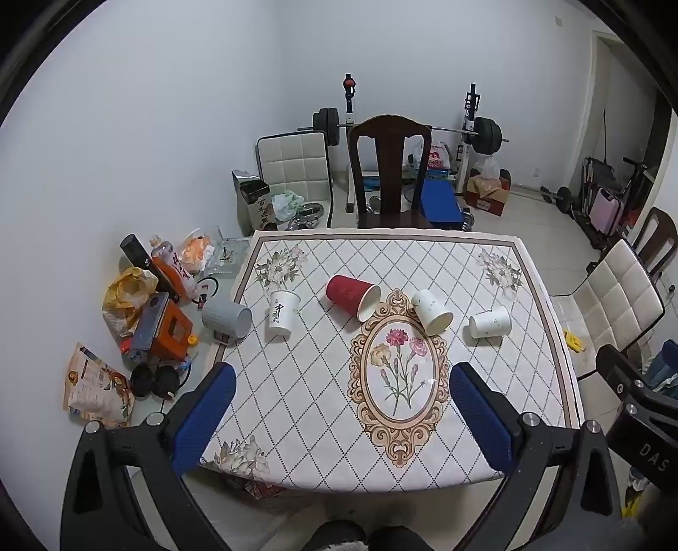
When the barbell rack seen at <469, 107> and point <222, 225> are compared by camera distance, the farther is the barbell rack seen at <469, 107>.
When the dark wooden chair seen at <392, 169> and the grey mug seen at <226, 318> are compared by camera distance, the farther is the dark wooden chair.
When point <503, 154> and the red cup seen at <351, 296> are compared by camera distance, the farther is point <503, 154>.
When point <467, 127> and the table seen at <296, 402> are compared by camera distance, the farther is point <467, 127>.
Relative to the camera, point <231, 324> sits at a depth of 54.9 centimetres.
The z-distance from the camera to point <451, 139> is 202.8 centimetres.
